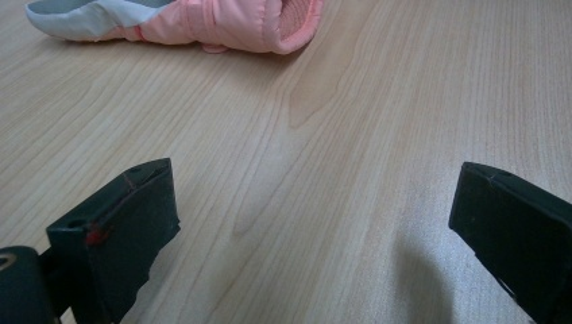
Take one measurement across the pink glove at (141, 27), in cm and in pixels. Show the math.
Real size ≈ 18.4 cm
Edge pixels: (37, 27), (316, 27)
Size in pixels = 316 - 37 = 279 px
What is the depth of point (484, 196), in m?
0.075
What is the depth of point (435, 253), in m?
0.104
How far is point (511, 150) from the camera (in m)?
0.126
